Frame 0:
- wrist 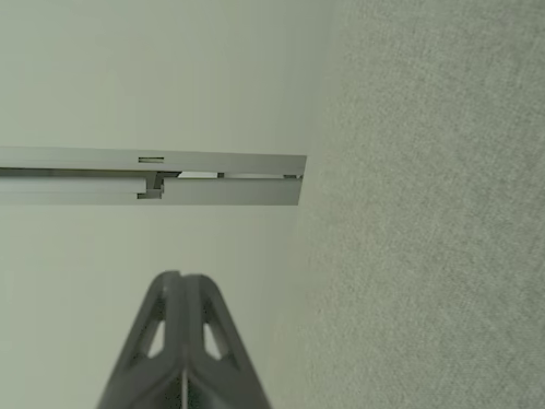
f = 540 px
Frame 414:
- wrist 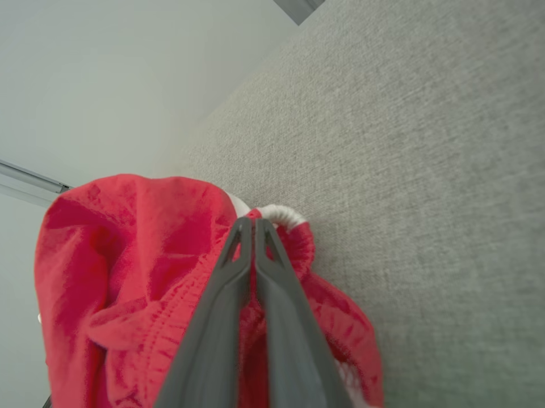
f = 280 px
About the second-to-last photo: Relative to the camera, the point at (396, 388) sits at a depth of 27.7 cm.
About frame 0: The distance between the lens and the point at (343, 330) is 34.5 cm.
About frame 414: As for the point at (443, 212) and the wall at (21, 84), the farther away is the wall at (21, 84).
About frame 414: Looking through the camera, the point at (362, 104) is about 13.8 cm away.
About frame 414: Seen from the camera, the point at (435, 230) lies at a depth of 9.5 cm.
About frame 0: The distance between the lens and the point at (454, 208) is 23.6 cm.
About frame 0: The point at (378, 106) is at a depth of 31.3 cm.
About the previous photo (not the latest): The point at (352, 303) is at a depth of 33.3 cm.
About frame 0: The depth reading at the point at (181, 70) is 57.3 cm.
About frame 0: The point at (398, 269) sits 27.9 cm from the camera.
